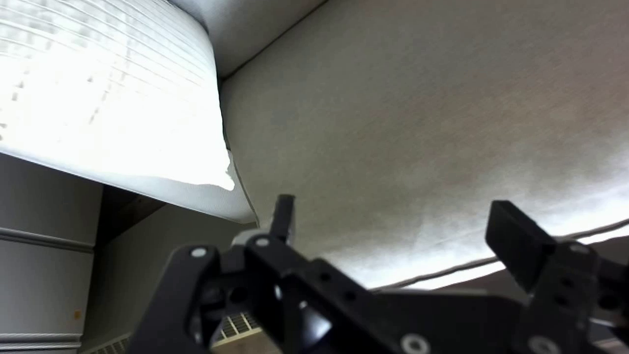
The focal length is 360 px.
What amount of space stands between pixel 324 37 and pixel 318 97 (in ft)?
0.303

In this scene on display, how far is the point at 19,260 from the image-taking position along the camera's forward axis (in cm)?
105.0

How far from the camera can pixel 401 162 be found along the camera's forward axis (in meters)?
0.484

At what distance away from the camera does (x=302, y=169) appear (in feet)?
1.865

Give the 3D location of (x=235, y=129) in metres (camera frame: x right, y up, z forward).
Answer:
(-0.148, 0.088, 0.653)

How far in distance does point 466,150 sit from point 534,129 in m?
0.075

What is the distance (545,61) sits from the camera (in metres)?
0.391

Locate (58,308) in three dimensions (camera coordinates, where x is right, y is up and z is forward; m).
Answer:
(-0.786, -0.396, 1.096)

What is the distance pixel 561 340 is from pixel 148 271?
1339 mm

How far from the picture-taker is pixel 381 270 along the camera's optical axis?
538 millimetres

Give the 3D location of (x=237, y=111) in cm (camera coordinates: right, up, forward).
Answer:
(-14.6, 12.0, 65.4)

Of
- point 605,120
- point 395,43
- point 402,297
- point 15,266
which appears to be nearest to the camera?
point 402,297

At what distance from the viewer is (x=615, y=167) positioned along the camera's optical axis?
1.266 feet

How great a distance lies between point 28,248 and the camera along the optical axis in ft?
3.524

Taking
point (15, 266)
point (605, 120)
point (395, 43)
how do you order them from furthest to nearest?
point (15, 266) > point (395, 43) > point (605, 120)

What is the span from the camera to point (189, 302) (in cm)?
8.8

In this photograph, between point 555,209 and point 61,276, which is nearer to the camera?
point 555,209

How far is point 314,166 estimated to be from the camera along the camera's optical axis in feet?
1.822

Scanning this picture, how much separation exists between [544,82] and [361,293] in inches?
16.09

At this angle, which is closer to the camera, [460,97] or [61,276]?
[460,97]

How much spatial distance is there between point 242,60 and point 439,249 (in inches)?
17.92

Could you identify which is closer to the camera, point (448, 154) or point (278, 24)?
point (448, 154)

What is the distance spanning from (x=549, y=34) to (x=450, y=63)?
0.335ft
